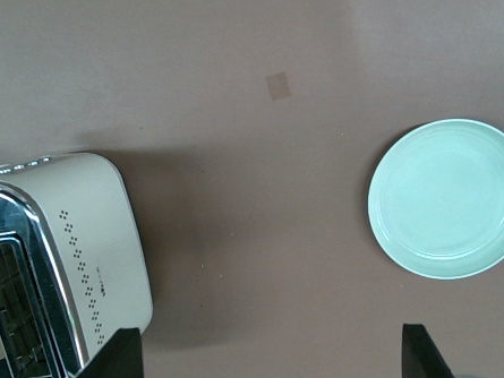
From the camera's perspective, should a hand pushing the beige toaster at (32, 277) sideways away from the gripper start on its right or left side?
A) right B) left

A

From which side should air be blown at the beige toaster at (32, 277) to move it toward the photo's middle, right or left?
A) right B) left

B

